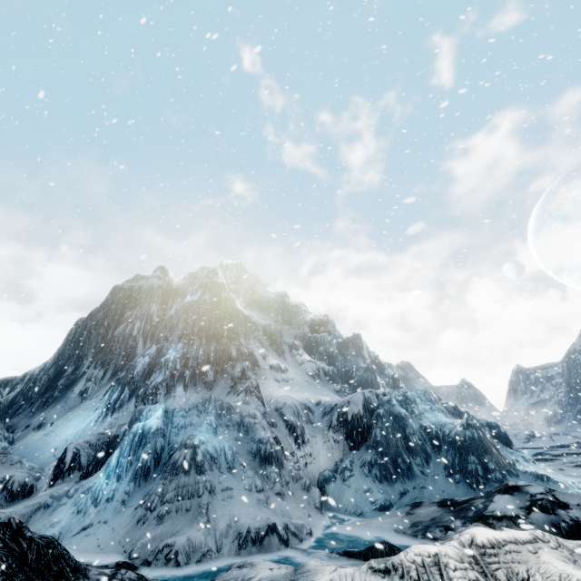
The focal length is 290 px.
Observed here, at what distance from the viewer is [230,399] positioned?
17297 mm

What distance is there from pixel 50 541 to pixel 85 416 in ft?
73.5

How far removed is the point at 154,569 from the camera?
7090 mm

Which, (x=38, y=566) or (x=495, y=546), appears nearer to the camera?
(x=495, y=546)

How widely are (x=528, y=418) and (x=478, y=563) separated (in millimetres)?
104373

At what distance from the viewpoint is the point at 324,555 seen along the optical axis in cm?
760

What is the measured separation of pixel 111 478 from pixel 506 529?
1228 cm

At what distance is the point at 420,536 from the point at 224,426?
828 centimetres

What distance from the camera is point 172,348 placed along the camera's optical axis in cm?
2397

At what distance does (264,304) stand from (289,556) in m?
37.2

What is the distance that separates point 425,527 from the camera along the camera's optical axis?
348 inches

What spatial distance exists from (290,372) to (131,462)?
17986 millimetres

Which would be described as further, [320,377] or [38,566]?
[320,377]

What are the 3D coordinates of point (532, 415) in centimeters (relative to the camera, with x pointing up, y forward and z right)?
(-3421, 7962, 6631)

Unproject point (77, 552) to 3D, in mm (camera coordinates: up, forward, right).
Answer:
(-7565, 8391, -6149)

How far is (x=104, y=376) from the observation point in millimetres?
28328

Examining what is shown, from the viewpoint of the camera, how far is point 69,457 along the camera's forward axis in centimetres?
1409

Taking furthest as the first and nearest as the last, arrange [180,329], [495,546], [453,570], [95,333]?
[95,333], [180,329], [495,546], [453,570]

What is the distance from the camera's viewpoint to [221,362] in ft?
77.7

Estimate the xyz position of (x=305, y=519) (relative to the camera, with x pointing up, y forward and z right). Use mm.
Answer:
(-8076, 10234, 528)

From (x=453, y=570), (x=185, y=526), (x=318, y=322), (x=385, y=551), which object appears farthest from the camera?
(x=318, y=322)

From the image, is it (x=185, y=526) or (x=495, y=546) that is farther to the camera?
(x=185, y=526)

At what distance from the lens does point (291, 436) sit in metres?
14.9
